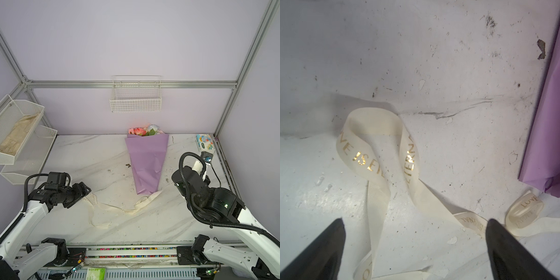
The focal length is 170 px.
Q: How much approach distance remains between the fingertips and the cream ribbon at (361, 156)? Answer in a sentence.
A: Along the tool axis, the cream ribbon at (361, 156) sits beyond the tool tip by 3.1 inches.
Q: Which way, and how far, should the hand shift sideways to be centered on the cream ribbon at (361, 156)? Answer in a sentence.
A: Lining my fingers up with the cream ribbon at (361, 156) takes a sideways move of 2.1 inches to the left.
